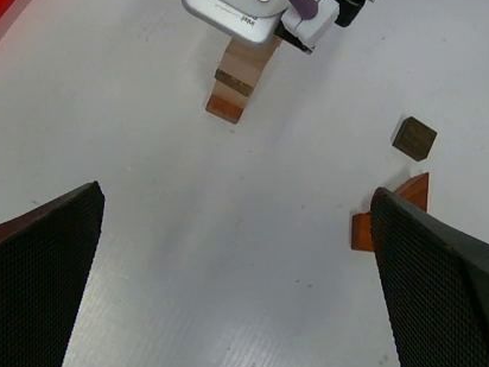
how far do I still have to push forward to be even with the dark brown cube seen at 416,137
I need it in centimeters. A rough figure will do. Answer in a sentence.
The remaining forward travel before the fingers are even with the dark brown cube seen at 416,137 is 19 centimeters.
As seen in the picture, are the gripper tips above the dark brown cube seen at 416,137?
No.
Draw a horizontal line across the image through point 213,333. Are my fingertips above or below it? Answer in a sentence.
The fingertips appear above point 213,333 in the image.
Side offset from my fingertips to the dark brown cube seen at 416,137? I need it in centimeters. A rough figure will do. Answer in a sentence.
For the fingers to line up with the dark brown cube seen at 416,137, the hand should shift 15 centimeters right.
